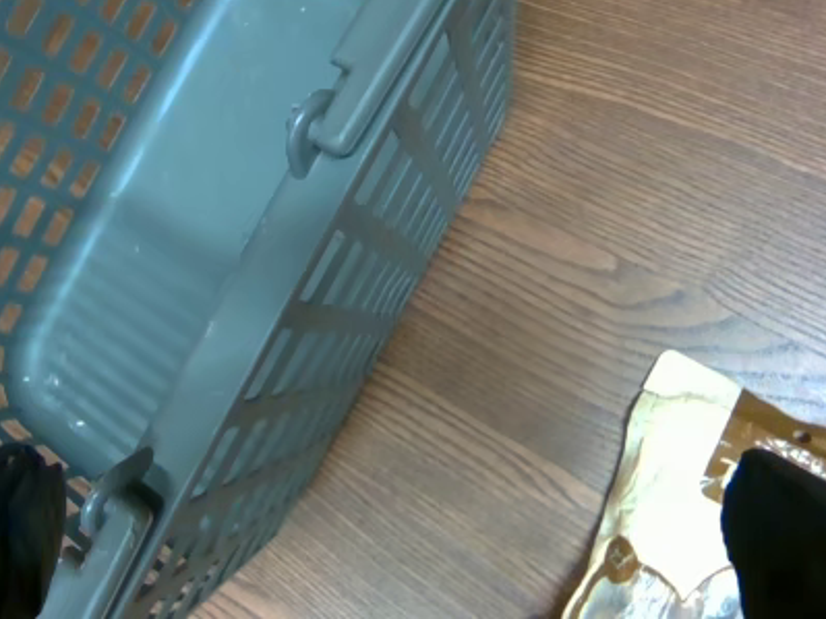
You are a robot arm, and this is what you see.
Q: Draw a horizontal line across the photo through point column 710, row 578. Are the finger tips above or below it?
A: Above.
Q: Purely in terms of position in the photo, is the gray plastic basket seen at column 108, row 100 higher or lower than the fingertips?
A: Higher.
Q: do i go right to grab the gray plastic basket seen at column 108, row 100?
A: No.
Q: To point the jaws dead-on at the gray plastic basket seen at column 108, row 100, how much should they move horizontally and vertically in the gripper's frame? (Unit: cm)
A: Left: 17.5 cm, down: 3.3 cm.
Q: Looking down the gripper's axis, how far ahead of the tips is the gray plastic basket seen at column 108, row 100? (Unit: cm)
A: About 36.3 cm.
